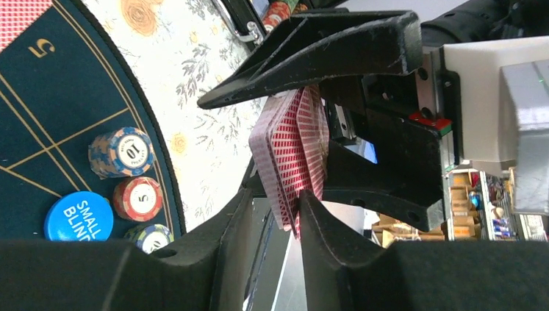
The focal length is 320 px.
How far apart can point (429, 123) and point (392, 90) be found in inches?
1.29

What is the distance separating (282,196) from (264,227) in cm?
35.2

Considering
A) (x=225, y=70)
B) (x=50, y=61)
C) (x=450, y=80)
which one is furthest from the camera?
(x=225, y=70)

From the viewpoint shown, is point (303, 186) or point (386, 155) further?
point (386, 155)

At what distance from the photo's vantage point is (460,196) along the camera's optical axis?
12.745 ft

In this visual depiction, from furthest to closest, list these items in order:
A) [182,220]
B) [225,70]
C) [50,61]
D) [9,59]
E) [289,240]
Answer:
1. [289,240]
2. [225,70]
3. [182,220]
4. [50,61]
5. [9,59]

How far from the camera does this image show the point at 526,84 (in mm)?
100

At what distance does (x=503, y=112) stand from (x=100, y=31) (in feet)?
1.016

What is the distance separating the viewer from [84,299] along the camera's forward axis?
0.099 feet

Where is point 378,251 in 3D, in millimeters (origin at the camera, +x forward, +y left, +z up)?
(77, -25, -23)

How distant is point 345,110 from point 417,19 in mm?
108

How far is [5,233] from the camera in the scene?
8.39 inches

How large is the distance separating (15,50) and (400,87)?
26.3cm

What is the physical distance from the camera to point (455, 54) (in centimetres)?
13.0

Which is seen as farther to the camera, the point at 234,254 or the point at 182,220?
the point at 182,220

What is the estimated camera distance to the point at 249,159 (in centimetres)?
46.9

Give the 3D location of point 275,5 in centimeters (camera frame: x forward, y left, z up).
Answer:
(51.4, -0.3, 24.6)

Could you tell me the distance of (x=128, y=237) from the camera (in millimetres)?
279

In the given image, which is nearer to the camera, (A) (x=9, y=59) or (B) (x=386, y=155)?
(B) (x=386, y=155)

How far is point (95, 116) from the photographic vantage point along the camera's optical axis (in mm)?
273

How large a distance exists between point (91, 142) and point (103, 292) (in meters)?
0.275

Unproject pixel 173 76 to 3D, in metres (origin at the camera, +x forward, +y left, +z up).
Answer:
(0.360, 0.114, 0.090)

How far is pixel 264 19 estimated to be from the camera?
493mm
